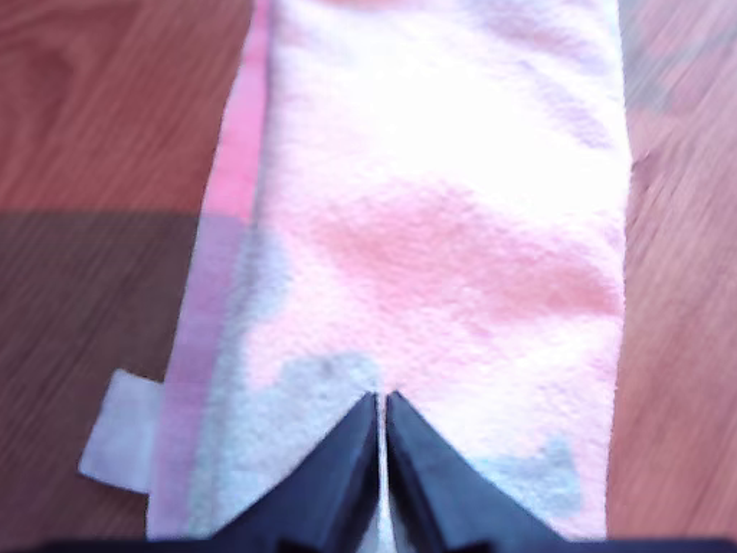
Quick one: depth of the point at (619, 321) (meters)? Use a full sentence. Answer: The range from the camera to the point at (619, 321) is 0.193 meters.
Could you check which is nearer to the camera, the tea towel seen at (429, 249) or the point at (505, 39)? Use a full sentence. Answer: Measured from the camera, the closer of the tea towel seen at (429, 249) and the point at (505, 39) is the tea towel seen at (429, 249).
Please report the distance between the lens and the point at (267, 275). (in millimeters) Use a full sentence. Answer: The camera is separated from the point at (267, 275) by 176 millimeters.
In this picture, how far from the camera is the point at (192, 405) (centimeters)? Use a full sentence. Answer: Relative to the camera, the point at (192, 405) sits at a depth of 17.9 centimeters.
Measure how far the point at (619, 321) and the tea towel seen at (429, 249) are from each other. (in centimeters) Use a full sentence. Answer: The point at (619, 321) and the tea towel seen at (429, 249) are 6.1 centimeters apart.
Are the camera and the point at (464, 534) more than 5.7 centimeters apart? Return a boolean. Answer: True
